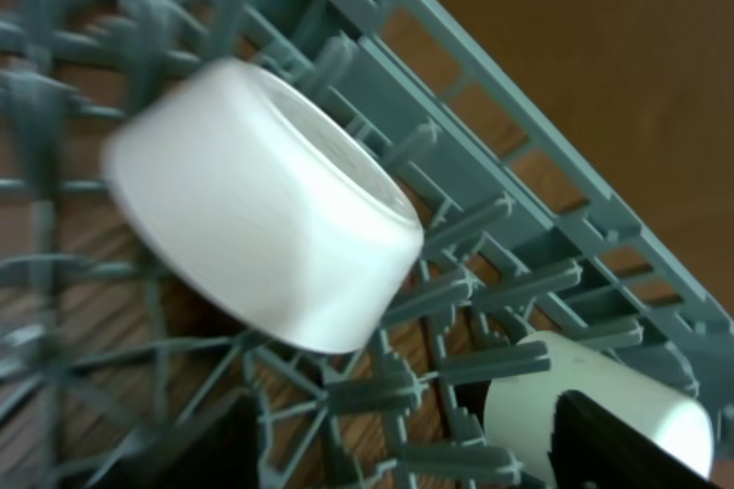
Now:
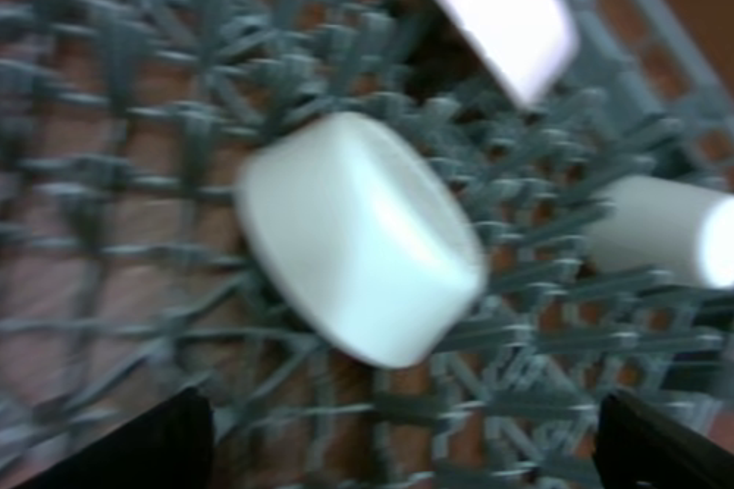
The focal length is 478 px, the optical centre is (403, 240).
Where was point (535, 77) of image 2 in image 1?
[356, 315]
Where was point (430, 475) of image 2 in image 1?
out of view
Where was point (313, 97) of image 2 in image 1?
[5, 382]
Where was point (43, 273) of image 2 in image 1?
out of view
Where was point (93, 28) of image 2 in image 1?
out of view
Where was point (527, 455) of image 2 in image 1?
out of view
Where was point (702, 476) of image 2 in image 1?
on the gripper
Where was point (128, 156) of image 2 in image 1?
out of view
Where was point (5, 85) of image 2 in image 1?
out of view
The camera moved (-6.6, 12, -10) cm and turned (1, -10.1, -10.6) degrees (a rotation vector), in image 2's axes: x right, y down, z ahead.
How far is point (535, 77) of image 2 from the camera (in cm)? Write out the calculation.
Same point in image 1: (356, 315)
Lens distortion: small
Corrected for the turn = (356, 315) rotated by (-1, 10.1, 10.6) degrees = (426, 321)
Parallax in y = 321 - 77 = 244 px
Pixels from centre = 321 - 240 = 81 px
Depth = (focal length * move down - pixels from centre * move ahead) / parallax = (478 * 12 - 81 * (-10)) / 244 = (5736 - (-810)) / 244 = 6546 / 244 = 26.8 cm
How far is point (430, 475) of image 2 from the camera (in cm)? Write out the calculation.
Same point in image 1: out of view, so can't triangulate
Estimated depth: about 27.7 cm
